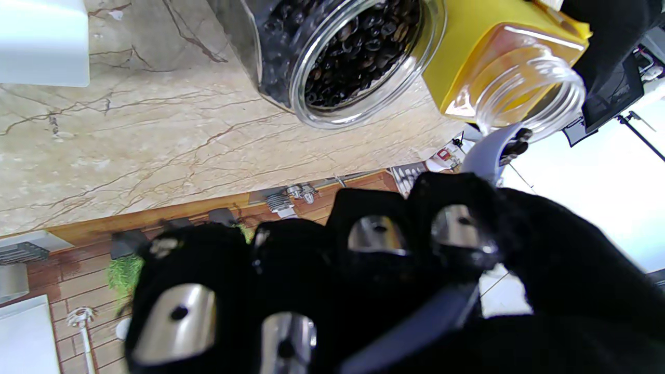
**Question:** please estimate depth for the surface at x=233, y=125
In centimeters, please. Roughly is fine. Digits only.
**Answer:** 35

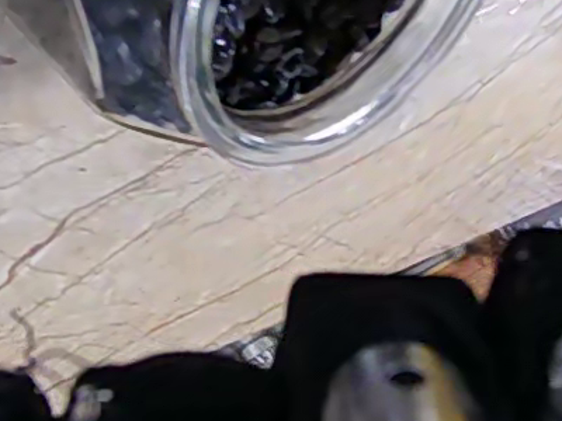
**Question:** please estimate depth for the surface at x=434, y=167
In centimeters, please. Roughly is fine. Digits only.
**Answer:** 61

